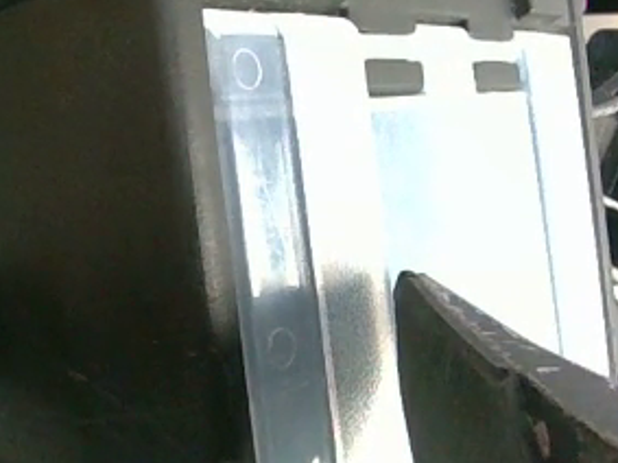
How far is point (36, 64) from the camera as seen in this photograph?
0.425 ft

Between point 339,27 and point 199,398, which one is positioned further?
point 339,27

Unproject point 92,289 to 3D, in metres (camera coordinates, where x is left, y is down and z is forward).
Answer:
(0.033, 0.009, 0.130)

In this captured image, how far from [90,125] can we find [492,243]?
98mm

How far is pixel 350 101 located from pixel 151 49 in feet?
0.150

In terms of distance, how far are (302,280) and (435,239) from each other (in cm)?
4.2

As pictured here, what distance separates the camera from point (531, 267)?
204 mm

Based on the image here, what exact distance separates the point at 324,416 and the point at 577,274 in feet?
0.330

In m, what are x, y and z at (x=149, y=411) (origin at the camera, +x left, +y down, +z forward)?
(0.024, 0.027, 0.128)

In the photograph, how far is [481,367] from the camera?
110 millimetres

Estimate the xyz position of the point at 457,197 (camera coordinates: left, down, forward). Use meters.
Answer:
(-0.030, -0.007, 0.181)

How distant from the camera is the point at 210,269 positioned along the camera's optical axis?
0.123 metres

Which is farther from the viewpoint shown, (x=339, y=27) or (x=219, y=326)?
(x=339, y=27)

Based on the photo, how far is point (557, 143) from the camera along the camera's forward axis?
0.715ft

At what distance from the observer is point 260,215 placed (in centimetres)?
13.5

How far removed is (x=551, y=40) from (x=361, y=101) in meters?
0.082

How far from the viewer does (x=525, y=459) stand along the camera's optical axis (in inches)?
3.86

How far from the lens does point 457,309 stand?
131 mm

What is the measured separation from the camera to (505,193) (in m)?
0.197

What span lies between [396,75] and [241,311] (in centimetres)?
6.3
